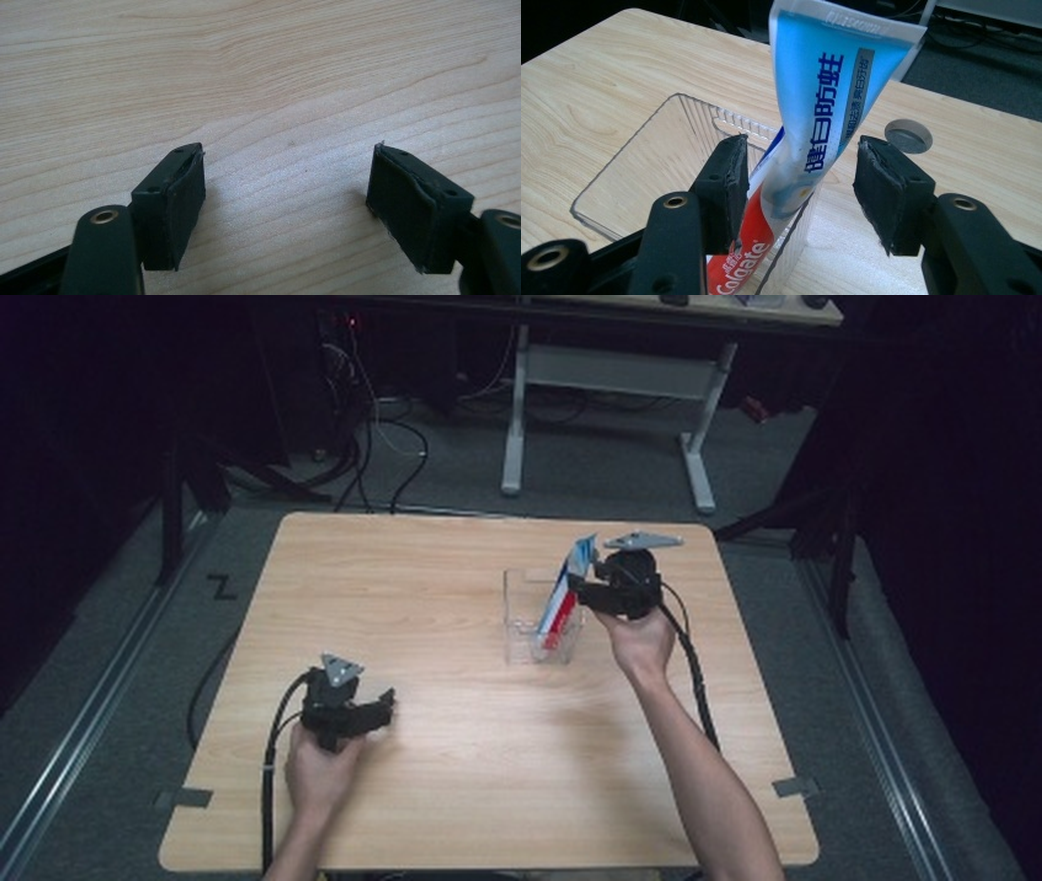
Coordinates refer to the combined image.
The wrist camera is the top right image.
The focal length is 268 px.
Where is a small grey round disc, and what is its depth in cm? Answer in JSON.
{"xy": [908, 135], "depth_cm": 29.8}
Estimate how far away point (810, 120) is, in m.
0.092
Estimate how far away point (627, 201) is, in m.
0.167
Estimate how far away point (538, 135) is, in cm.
31.7
